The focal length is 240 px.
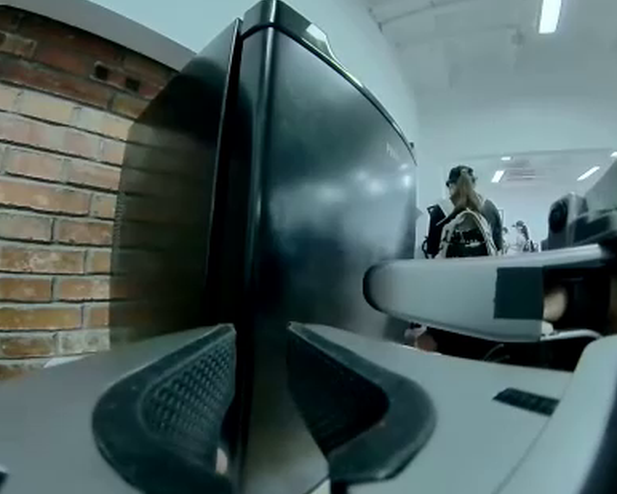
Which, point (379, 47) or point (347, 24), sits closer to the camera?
point (347, 24)

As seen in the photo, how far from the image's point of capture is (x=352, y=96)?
0.612 ft

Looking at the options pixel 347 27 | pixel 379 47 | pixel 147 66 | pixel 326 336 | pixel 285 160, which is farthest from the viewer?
pixel 379 47

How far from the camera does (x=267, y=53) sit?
0.124m

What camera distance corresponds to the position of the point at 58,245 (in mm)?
315

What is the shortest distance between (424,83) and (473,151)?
1.059 metres

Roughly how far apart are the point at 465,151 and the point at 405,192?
316.4 cm

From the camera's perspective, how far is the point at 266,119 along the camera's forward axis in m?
0.128

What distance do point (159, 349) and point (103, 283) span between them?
49.0cm

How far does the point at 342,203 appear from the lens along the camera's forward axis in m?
0.180

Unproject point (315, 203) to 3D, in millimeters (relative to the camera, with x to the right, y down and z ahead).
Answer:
(5, -28, 156)

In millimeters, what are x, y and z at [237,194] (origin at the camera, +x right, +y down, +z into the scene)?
(-42, -31, 137)

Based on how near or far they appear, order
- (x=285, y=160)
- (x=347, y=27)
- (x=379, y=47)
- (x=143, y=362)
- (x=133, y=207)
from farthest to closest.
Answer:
(x=379, y=47)
(x=347, y=27)
(x=133, y=207)
(x=285, y=160)
(x=143, y=362)

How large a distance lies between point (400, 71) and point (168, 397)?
2.823 metres

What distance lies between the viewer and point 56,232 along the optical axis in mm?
309

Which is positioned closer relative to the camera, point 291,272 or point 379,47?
point 291,272

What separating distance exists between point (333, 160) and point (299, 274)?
3.24 inches

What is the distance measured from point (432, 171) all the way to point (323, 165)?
129.14 inches

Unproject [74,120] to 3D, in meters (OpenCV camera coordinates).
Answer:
(-0.457, -0.236, 0.293)

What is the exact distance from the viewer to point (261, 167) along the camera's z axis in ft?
0.434

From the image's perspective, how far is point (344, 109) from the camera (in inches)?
6.97

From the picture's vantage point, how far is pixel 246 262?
137 mm
